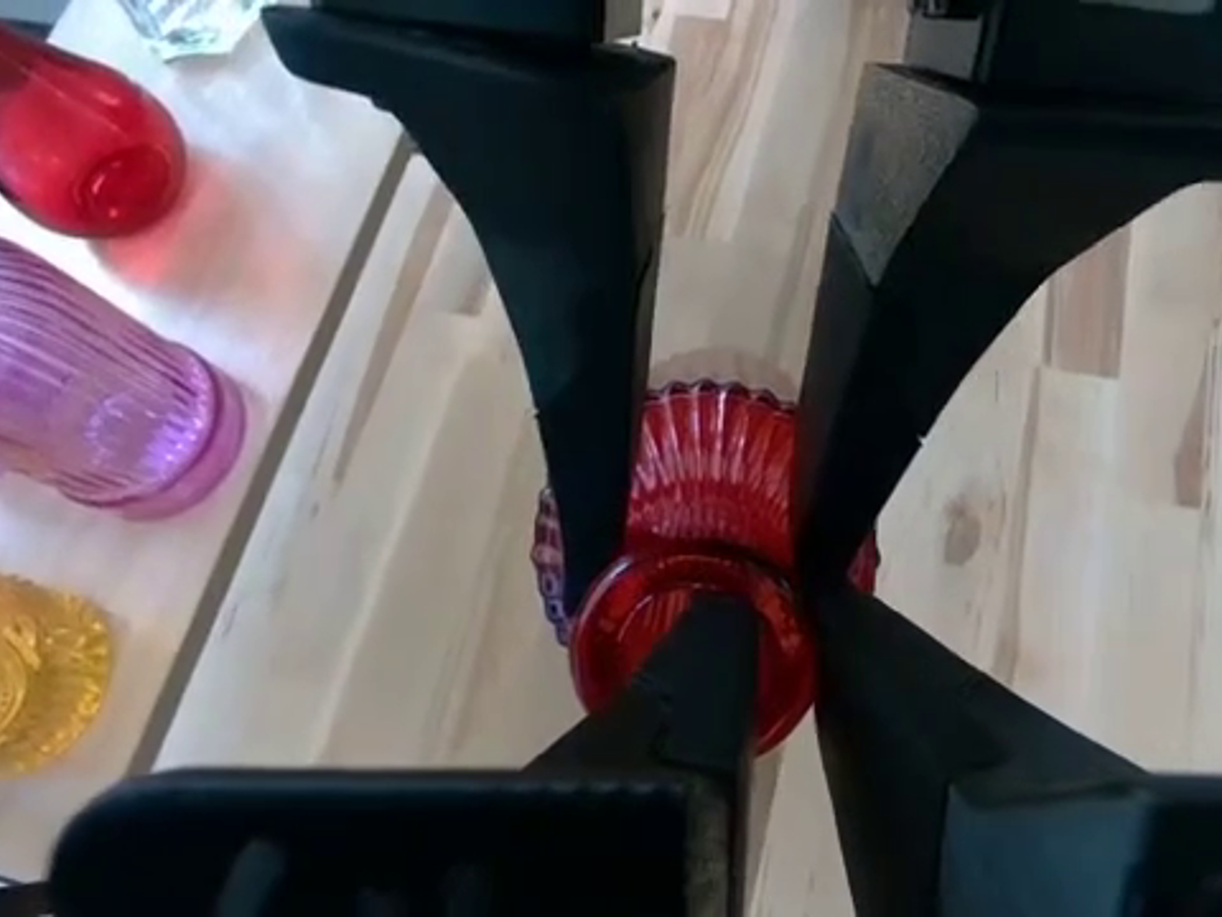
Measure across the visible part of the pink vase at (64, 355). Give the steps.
True size ≈ 6.2 cm
Endpoints: (21, 472), (89, 291)
Size in pixels = √((89 − 21)² + (472 − 291)²) = 193 px
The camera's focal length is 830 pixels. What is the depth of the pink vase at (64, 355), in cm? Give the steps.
Depth = focal length × true size ÷ size in pixels = 830 × 6.2 ÷ 193 = 26.7 cm
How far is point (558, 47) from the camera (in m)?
0.068
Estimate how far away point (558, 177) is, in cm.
7.6
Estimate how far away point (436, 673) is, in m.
0.416
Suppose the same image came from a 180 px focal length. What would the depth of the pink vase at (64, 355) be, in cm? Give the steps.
Depth = focal length × true size ÷ size in pixels = 180 × 6.2 ÷ 193 = 5.8 cm
